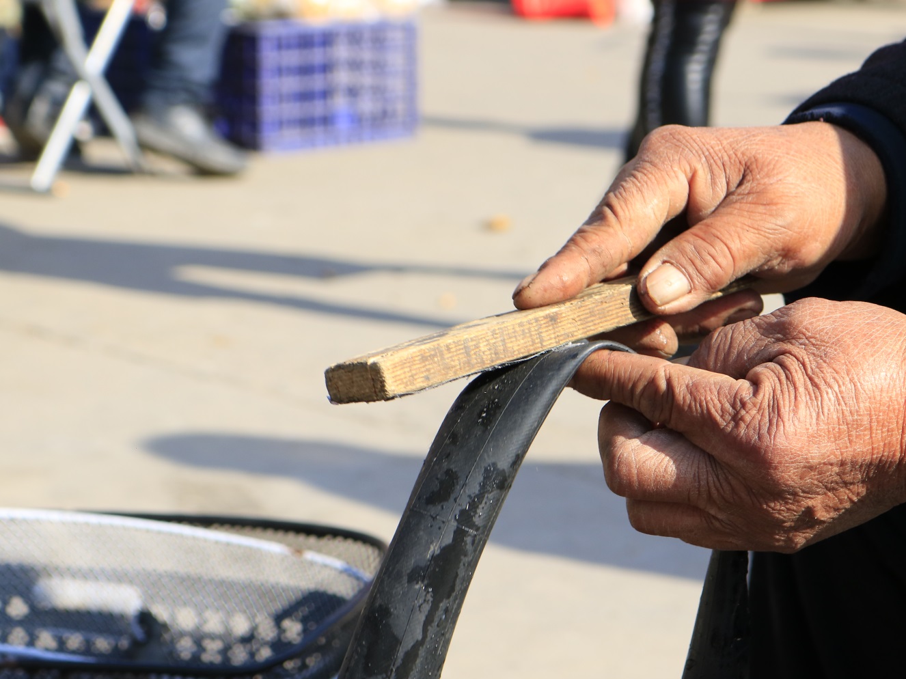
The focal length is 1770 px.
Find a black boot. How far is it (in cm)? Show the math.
Location: (187, 138)
Endpoints: (136, 113), (245, 166)
Size in the image = sqrt((245 - 136)^2 + (166 - 113)^2) = 121 px
Physical size ≈ 20.4 cm
Depth = focal length * physical size / size in the image = 1770 * 20.4 / 121 = 298.4 cm
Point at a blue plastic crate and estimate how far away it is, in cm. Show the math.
Location: (296, 80)
Endpoints: (107, 70), (417, 87)
Size in the image = sqrt((417 - 107)^2 + (87 - 70)^2) = 310 px
Physical size ≈ 59.3 cm
Depth = focal length * physical size / size in the image = 1770 * 59.3 / 310 = 338.6 cm
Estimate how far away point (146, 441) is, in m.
1.836
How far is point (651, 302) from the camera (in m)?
1.001
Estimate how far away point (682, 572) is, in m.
1.596
